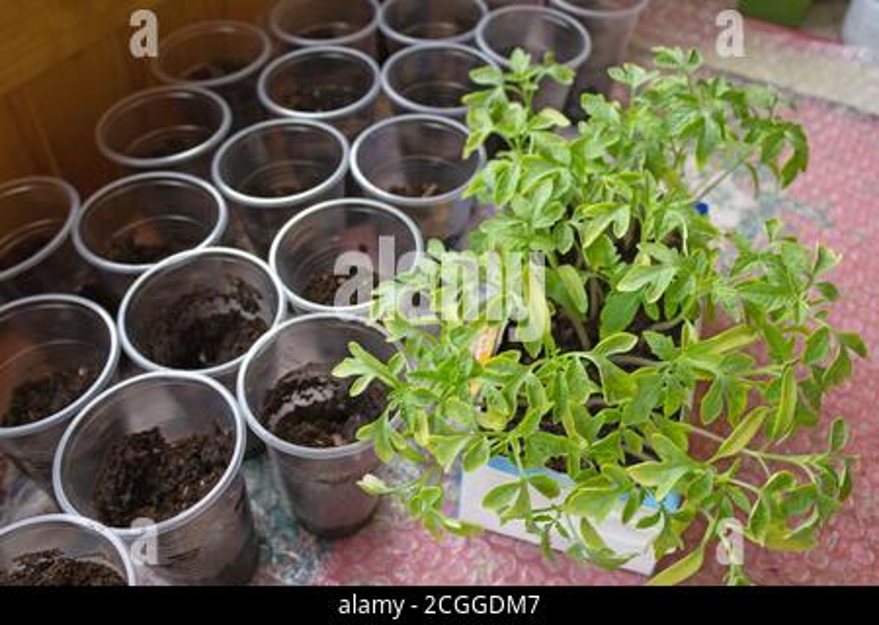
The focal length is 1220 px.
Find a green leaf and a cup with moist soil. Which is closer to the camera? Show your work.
Green leaf: at (680, 569), depth ~ 46.0 cm
Cup with moist soil: at (315, 418), depth ~ 58.0 cm
Compare the depths: 46.0 < 58.0
Closer: green leaf
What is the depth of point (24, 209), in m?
0.652
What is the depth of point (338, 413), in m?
0.583
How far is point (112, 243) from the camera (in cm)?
65.2
